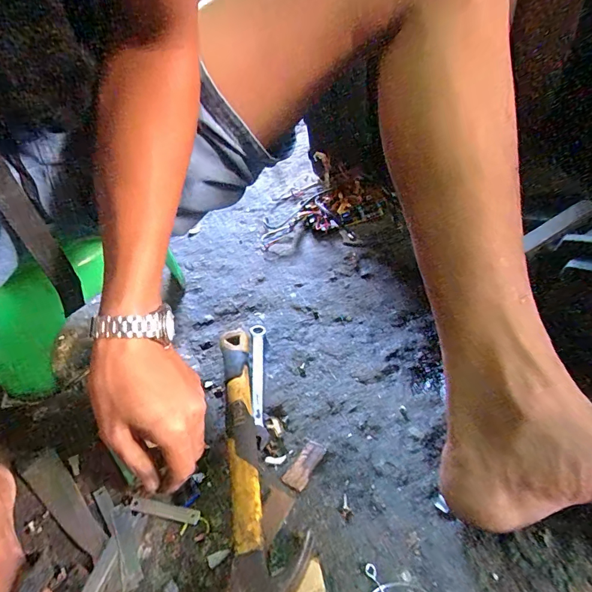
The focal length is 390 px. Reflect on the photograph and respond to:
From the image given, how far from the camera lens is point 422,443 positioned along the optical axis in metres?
0.371

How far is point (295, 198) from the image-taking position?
0.797 metres

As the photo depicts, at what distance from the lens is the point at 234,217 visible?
772 millimetres

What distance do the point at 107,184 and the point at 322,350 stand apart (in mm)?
293

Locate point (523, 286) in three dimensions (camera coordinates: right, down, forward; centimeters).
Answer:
(17.2, -0.7, 29.8)

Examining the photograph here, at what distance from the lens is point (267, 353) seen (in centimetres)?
48.9

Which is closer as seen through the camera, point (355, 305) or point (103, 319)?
point (103, 319)

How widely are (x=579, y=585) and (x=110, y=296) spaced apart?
0.402m

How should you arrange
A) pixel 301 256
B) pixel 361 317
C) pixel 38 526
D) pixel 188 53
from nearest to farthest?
pixel 188 53 < pixel 38 526 < pixel 361 317 < pixel 301 256

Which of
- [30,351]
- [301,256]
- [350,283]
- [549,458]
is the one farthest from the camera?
[301,256]

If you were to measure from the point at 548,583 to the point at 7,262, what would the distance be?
0.495 metres

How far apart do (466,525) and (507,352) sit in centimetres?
14.6

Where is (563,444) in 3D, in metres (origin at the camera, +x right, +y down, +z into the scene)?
(0.180, 0.100, 0.266)

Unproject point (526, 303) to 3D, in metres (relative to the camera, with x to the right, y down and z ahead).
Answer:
(0.173, 0.006, 0.296)

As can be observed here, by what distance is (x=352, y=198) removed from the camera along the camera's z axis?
2.243 feet

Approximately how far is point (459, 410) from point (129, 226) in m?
0.294

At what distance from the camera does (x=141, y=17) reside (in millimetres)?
281

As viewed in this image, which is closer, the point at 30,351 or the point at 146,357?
the point at 146,357

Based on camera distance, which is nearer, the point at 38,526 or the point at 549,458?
the point at 549,458

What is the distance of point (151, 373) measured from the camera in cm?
30.9

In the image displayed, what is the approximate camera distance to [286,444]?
391 millimetres

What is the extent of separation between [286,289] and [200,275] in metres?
0.156

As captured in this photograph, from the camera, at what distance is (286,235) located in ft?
2.249
